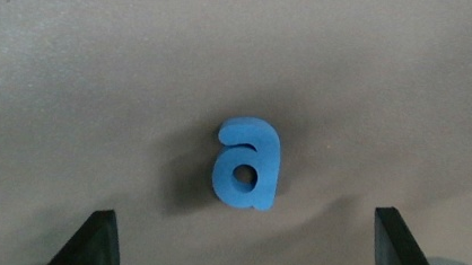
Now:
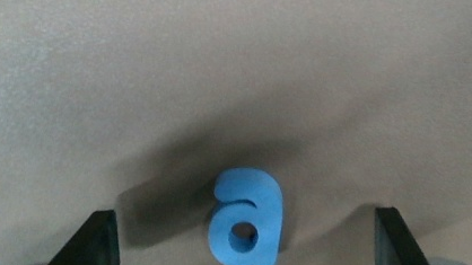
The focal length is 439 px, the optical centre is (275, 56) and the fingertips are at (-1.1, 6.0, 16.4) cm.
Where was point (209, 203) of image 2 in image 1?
[214, 146]
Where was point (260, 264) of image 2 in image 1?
[259, 204]
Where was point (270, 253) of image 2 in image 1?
[268, 194]
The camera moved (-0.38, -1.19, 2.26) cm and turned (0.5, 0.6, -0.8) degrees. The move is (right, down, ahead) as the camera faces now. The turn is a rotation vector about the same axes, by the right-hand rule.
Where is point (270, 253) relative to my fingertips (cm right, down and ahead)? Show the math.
Match in image 1: (268, 194)
Lens distortion: small
Without the rotation = (268, 194) rotated by (-0.5, -0.6, 0.8) degrees = (261, 198)
Disparity in y = 198 - 253 = -55 px
Pixels from centre = 198 - 56 = 142 px
Depth = (focal length * move down - pixels from centre * move ahead) / disparity = (439 * (-1.19) - 142 * 2.26) / (-55) = (-522.41 - 320.92) / (-55) = -843.33 / (-55) = 15.3 cm
Right of the camera = (x - centre x) * depth / focal length = (270 - 275) * 15.3 / 439 = -0.2 cm
Down from the camera = (y - centre y) * depth / focal length = (253 - 56) * 15.3 / 439 = 6.9 cm
From the fingertips = (right, down, depth) - fingertips = (-0.2, 6.9, 15.3) - (-1.1, 6.0, 16.4) = (0.9, 0.9, -1.1) cm
Between the fingers? yes
